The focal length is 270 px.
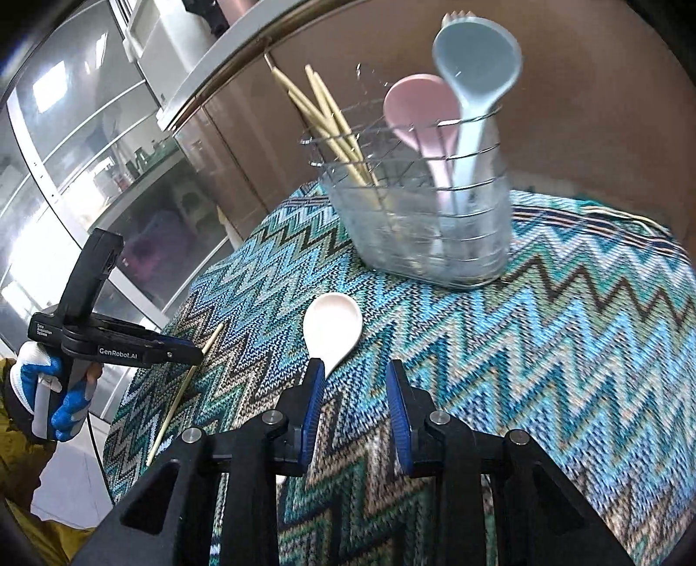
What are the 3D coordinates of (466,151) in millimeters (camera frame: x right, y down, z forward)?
(60, -78, 119)

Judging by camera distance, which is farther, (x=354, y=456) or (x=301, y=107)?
(x=301, y=107)

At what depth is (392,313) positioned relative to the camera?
20.8 centimetres

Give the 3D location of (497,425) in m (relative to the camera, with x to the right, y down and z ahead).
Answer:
(0.084, 0.075, 0.128)

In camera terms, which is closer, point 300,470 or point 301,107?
point 300,470

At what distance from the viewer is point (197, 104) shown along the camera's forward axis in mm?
405

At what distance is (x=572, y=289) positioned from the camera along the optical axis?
0.156m

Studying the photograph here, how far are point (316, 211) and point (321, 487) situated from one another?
331mm

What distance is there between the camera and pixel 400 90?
123mm

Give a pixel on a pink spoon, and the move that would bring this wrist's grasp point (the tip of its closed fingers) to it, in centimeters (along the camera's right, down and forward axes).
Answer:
(421, 112), offset (3.9, -14.6, 0.0)

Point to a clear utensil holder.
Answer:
(426,226)

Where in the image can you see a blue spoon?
(475, 60)

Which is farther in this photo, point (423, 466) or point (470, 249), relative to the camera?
point (470, 249)

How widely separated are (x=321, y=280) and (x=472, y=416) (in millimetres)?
183

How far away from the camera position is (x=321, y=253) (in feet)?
0.956

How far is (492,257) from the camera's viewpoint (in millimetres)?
170

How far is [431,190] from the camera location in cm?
14.0

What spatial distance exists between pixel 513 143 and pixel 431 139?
0.188 m

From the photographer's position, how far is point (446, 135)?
117 mm

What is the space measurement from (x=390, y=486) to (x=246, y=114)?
1.839 feet
